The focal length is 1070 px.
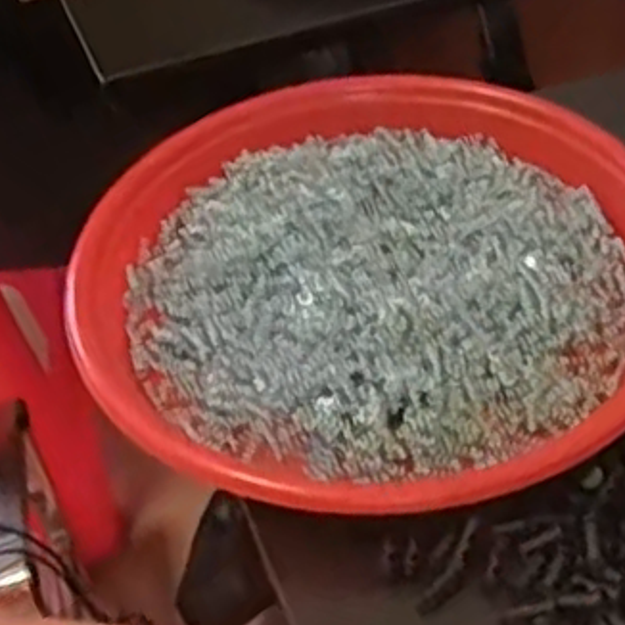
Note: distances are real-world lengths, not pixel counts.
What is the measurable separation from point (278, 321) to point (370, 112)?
5.55 inches

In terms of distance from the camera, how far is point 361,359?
390 mm

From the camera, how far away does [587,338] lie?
404 mm

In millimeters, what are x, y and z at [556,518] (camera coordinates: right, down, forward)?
(80, 67, 346)

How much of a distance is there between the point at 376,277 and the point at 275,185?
0.076 metres

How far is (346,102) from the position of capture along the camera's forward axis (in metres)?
0.503

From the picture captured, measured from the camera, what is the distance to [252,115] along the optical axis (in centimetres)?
49.6

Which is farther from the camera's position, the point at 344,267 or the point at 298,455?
the point at 344,267

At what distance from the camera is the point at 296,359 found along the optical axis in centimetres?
39.6

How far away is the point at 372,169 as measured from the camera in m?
0.477

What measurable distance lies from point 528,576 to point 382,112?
24.7 centimetres

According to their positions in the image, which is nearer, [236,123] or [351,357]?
[351,357]

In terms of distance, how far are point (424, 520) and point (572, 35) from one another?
1.791ft

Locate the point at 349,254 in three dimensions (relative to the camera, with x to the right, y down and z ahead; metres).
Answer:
(0.015, -0.024, 0.433)

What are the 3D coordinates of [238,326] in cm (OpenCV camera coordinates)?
(-2.8, 0.6, 41.7)

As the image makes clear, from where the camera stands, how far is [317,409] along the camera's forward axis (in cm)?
38.4

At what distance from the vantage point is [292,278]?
42.3 centimetres

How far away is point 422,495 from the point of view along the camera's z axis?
338 millimetres

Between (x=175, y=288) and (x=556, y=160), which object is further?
(x=556, y=160)

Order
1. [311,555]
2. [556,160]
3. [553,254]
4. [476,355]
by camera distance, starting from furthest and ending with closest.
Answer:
[556,160], [553,254], [476,355], [311,555]

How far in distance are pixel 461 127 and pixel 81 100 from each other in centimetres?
46.5

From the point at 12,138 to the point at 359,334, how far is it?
58.6 centimetres

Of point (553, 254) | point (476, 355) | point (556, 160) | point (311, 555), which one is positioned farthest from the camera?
point (556, 160)
